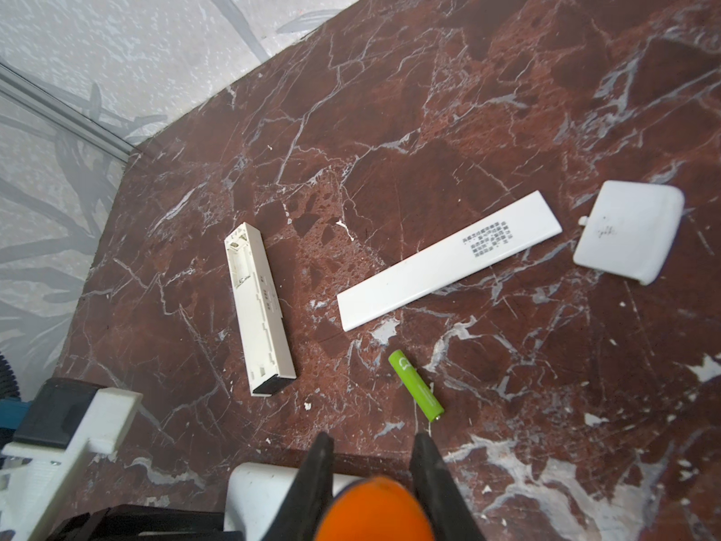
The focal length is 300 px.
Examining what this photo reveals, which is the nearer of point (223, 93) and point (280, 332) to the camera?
point (280, 332)

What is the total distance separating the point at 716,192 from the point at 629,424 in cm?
11.3

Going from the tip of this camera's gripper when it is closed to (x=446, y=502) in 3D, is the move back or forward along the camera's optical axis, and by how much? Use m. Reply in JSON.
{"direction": "back", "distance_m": 0.028}

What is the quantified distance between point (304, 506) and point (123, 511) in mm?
219

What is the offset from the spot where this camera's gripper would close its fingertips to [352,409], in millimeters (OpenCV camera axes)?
(-7, 37, 111)

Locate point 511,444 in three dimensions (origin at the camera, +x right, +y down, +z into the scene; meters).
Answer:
(0.078, 0.084, 0.154)

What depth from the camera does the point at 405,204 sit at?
9.27 inches

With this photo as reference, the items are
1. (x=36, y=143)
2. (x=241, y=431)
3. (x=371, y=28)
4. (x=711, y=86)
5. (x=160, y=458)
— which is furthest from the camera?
(x=36, y=143)

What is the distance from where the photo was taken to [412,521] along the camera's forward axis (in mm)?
60

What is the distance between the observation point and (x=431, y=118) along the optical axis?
249 millimetres

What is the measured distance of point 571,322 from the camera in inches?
6.18

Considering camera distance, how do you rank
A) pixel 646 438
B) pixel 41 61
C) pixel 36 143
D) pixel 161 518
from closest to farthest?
pixel 646 438 < pixel 161 518 < pixel 41 61 < pixel 36 143

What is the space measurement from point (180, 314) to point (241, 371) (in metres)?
0.13

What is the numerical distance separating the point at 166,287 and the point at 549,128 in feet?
1.36

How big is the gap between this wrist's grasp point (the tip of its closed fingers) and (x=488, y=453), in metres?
0.10

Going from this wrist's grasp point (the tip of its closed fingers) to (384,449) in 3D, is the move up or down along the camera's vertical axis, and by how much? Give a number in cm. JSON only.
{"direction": "down", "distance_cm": 5.2}

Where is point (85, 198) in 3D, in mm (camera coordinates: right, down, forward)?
(-523, -130, 596)

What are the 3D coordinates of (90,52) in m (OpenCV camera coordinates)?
(-0.413, -0.314, 0.481)

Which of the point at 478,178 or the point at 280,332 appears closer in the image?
the point at 478,178

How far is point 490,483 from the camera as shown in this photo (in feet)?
0.50

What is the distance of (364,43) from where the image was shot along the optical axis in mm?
328

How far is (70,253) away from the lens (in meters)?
0.57

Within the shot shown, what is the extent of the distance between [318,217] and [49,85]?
1.983 ft

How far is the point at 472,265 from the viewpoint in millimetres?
188

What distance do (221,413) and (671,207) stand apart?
0.33 metres

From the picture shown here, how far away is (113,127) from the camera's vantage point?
0.61 meters

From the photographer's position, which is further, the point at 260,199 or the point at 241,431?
the point at 260,199
